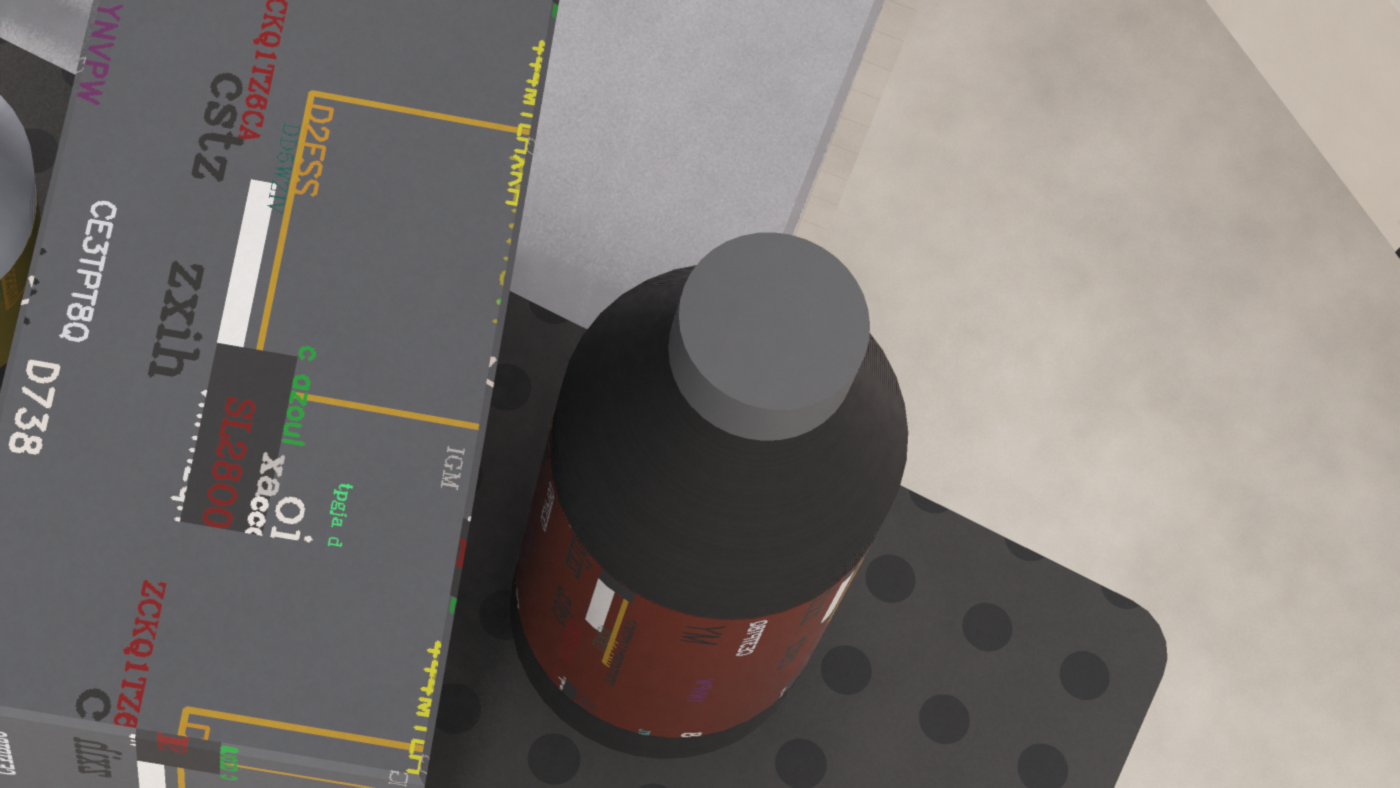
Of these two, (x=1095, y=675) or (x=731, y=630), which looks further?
(x=1095, y=675)

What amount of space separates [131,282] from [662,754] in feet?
0.953

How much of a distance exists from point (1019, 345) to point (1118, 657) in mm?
961

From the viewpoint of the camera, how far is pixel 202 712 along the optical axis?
0.330 metres

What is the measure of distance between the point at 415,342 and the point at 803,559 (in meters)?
0.191

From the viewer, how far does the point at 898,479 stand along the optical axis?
0.542 m

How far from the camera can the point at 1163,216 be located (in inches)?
64.45

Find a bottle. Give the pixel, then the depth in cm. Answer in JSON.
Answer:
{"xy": [706, 497], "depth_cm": 52.0}

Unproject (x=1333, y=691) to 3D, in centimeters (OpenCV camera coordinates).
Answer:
(30.3, 14.2, 155.2)

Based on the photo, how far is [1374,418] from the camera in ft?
5.282

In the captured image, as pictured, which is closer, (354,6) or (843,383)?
(354,6)

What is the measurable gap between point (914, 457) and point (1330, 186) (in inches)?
10.71

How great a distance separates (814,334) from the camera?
50.2cm

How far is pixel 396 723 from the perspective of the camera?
333 mm

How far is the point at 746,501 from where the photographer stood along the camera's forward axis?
1.706 feet

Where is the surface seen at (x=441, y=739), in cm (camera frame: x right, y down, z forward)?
(-4.9, 6.6, 61.9)

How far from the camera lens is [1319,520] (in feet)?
5.200

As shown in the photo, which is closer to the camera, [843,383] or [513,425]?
[843,383]
